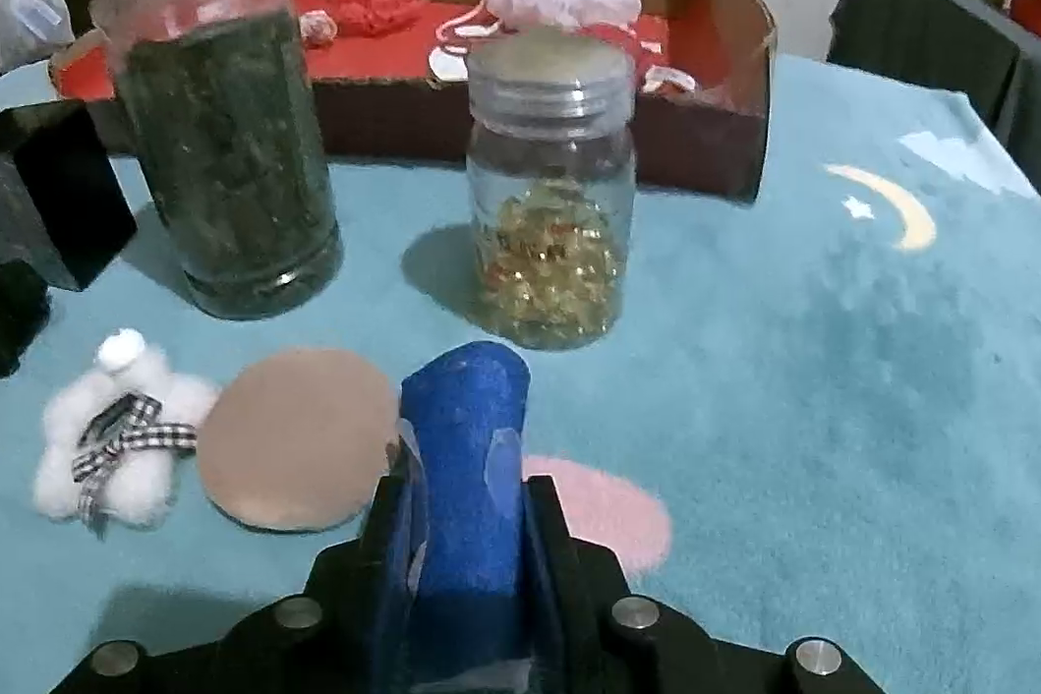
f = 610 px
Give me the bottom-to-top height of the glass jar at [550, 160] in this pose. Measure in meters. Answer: About 0.076m.
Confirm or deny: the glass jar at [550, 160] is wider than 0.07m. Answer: No.
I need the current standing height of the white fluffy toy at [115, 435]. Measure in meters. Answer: About 0.016m.
